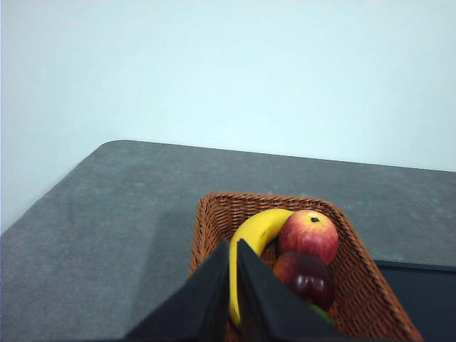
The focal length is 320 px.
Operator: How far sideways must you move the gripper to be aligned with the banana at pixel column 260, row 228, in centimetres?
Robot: My estimate is 3.2 centimetres to the right.
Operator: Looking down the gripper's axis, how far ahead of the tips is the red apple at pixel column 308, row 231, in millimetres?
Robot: About 214 millimetres.
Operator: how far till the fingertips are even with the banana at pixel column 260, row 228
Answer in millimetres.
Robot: Around 240 millimetres to go.
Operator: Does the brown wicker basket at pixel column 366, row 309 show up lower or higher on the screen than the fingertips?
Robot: In the photo, the brown wicker basket at pixel column 366, row 309 appears lower than the fingertips.
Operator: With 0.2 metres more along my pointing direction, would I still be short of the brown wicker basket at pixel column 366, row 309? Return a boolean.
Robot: False
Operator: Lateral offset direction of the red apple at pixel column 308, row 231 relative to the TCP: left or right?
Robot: My answer: right.
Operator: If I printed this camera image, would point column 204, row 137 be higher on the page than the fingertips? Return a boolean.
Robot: True.
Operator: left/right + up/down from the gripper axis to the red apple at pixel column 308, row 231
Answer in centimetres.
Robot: Go 8.3 centimetres to the right and 12.1 centimetres down.
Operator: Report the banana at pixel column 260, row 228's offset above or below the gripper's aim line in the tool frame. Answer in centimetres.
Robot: The up/down move of the end effector in its own frame that lines it up with the banana at pixel column 260, row 228 is 13.3 centimetres down.
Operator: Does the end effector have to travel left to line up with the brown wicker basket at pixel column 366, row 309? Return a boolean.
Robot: False
